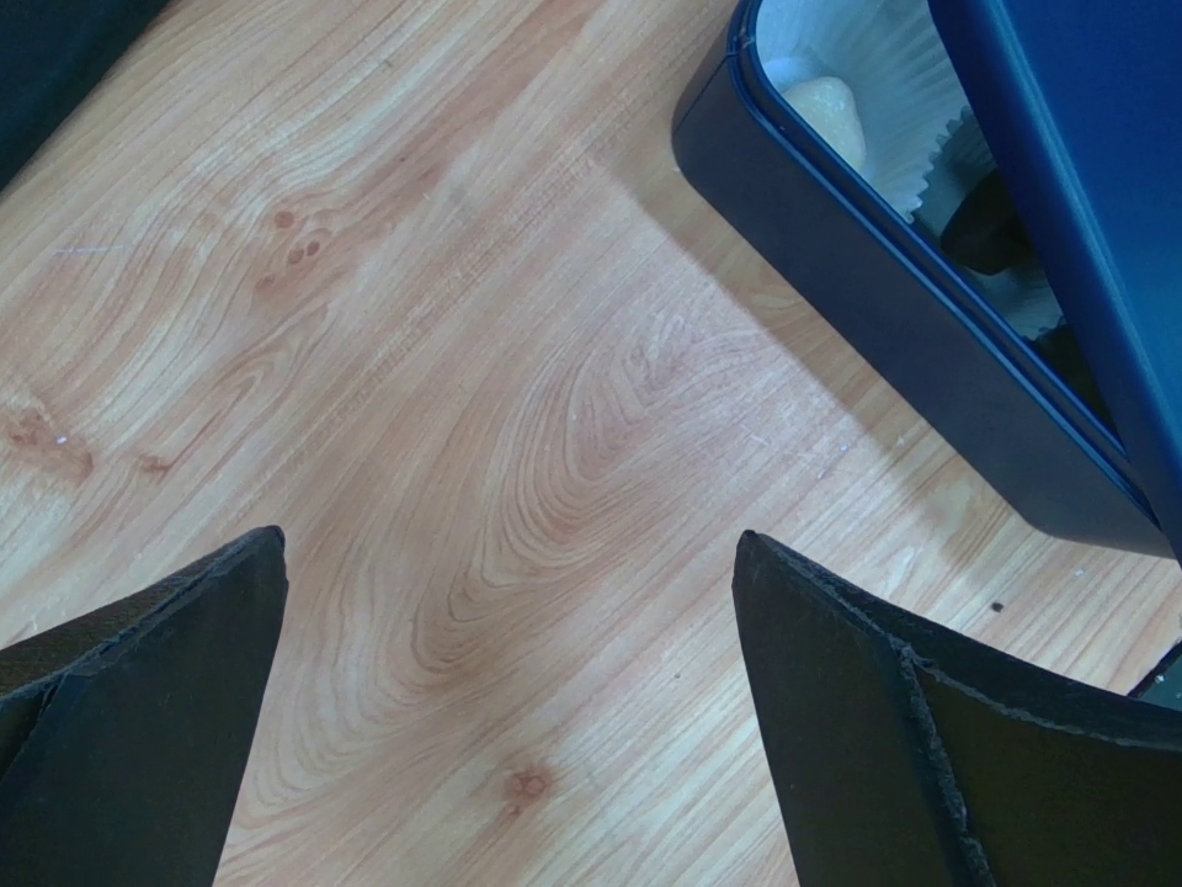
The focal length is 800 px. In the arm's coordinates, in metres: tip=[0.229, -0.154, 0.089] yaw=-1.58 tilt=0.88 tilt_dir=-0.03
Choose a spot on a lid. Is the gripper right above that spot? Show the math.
Lid: at (1122, 88)
Going straight down, the gripper lands at: (501, 518)
Offset right in the picture ≈ 0.128 m
Offset up in the picture ≈ 0.096 m
Picture right, in the arm's axes = (cos(yaw), sin(yaw)) = (cos(-1.58), sin(-1.58)) = (-0.009, -1.000)
Picture up, in the arm's axes = (-sin(yaw), cos(yaw)) = (1.000, -0.009)
Move = offset right × picture right + offset up × picture up = 0.128 × (-0.009, -1.000) + 0.096 × (1.000, -0.009) = (0.095, -0.129) m
Goal = tip + move = (0.229, -0.154) + (0.095, -0.129) = (0.324, -0.283) m
Length of the move = √(0.095² + (-0.129)²) = 0.160 m
Lined up (within 0.02 m)? 0.160 ≥ 0.02, so no
